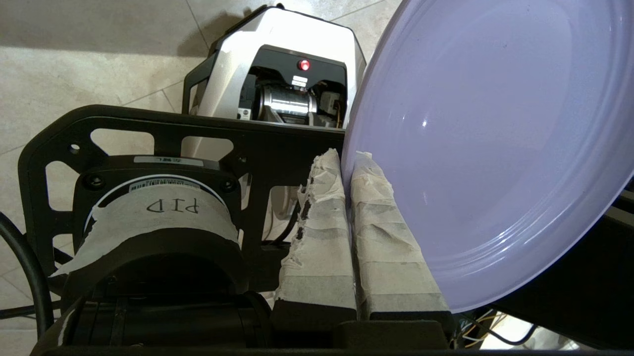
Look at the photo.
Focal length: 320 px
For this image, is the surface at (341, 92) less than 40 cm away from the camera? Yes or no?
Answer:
No
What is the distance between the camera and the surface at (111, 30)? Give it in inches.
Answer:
It's 33.7 in away.
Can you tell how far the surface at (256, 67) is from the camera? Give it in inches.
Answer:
Close to 32.7 in.
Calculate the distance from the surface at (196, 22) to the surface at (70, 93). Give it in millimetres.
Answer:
About 404 mm apart.
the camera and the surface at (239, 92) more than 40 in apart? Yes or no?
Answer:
No
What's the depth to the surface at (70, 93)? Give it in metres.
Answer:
It's 0.881 m away.
